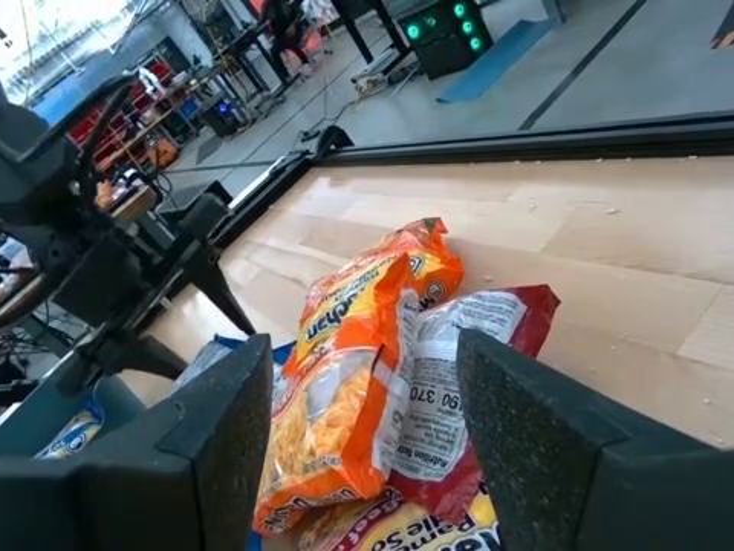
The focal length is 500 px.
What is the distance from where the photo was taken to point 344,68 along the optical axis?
4.742 meters

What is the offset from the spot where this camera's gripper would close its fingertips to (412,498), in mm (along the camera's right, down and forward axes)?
(19, 72, 95)

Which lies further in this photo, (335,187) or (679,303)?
(335,187)

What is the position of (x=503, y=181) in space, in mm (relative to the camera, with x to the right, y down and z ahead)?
(118, -82, 449)

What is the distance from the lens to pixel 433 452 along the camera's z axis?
214mm

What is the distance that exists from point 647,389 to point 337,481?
150 millimetres

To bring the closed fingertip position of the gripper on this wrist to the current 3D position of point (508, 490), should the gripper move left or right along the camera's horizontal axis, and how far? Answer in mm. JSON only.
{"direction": "right", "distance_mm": 24}

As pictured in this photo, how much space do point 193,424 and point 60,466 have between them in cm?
3.0

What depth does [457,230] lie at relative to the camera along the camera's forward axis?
431 mm

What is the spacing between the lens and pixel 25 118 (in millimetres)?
276

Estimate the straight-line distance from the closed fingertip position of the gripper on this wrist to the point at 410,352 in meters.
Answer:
0.144

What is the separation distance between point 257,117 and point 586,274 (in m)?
4.906

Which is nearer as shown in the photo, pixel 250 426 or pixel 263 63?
pixel 250 426

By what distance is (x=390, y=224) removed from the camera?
510 millimetres

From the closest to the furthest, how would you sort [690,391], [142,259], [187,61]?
[690,391]
[142,259]
[187,61]

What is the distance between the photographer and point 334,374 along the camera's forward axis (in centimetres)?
23.7

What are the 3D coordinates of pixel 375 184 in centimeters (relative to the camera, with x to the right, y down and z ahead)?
(0.8, -11.0, 60.8)

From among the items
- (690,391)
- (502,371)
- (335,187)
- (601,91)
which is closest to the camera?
(502,371)

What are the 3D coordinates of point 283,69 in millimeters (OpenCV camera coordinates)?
(-787, -1926, 4599)

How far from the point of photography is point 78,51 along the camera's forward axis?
3.902m

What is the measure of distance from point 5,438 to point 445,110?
2988mm

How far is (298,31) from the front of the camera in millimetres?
4485

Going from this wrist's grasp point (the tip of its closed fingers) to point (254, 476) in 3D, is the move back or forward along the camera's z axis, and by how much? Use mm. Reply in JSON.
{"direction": "back", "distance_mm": 22}

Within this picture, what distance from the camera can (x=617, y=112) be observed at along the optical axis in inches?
79.79

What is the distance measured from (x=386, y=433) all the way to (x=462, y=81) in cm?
342.0

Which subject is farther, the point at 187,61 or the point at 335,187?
the point at 187,61

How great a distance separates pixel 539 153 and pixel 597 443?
1.351ft
